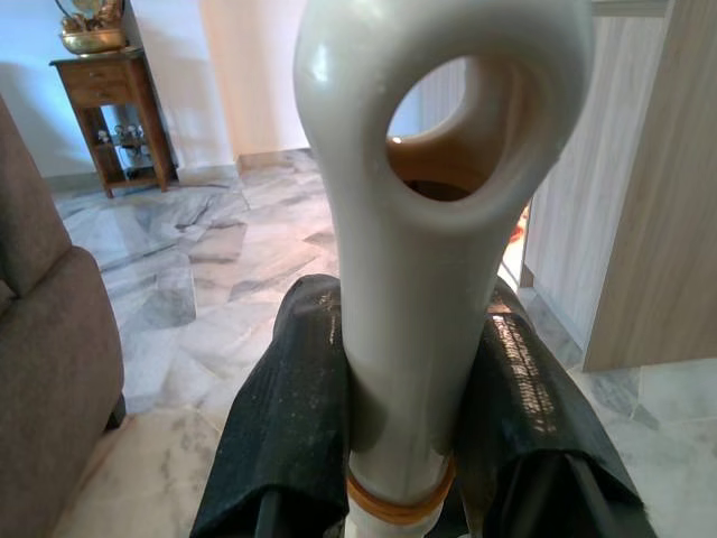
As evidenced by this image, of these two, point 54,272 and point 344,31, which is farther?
point 54,272

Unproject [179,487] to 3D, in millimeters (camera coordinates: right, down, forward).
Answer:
(-373, 447, 923)

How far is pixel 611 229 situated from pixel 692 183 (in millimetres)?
158

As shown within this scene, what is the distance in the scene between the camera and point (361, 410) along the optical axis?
71 mm

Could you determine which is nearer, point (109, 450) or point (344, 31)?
point (344, 31)

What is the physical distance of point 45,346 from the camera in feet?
2.577

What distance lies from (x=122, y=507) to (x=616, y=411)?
1.053 m

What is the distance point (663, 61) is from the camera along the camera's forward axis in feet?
2.479

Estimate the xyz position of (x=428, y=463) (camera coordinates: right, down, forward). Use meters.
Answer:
(0.011, 0.034, 0.079)

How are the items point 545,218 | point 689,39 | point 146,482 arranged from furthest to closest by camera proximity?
point 545,218
point 146,482
point 689,39

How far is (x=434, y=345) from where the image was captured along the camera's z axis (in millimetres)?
61

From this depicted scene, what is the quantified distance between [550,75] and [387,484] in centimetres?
7.2

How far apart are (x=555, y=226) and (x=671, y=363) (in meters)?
0.433

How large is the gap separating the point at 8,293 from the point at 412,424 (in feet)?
3.002

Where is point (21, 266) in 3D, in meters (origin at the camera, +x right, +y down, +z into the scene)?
(-0.591, -0.002, 0.785)

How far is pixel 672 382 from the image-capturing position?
1.063 meters

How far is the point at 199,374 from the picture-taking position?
3.954ft

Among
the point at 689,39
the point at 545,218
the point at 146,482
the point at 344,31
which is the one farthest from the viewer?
the point at 545,218

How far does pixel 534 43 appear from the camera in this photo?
0.200 ft

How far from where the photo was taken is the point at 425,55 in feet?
0.203

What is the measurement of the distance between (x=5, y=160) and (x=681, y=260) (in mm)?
1299

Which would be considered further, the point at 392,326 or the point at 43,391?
the point at 43,391

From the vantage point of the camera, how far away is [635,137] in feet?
2.739
